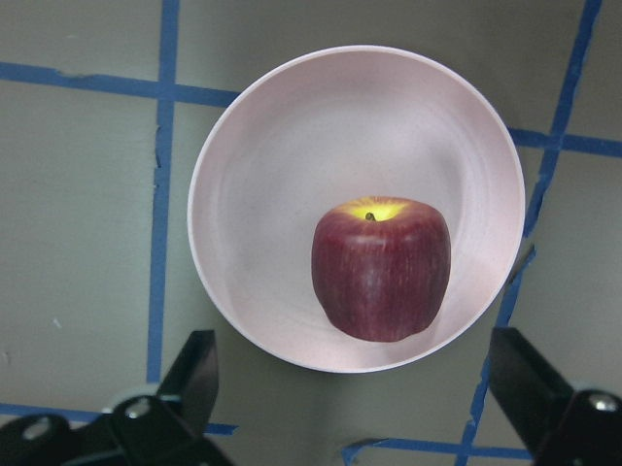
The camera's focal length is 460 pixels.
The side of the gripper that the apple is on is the right.
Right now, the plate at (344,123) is 0.15 m from the gripper tips.
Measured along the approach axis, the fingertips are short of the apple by 0.07 m.
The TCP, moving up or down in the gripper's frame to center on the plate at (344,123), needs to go 0.08 m up.
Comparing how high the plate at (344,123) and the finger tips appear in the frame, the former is higher.
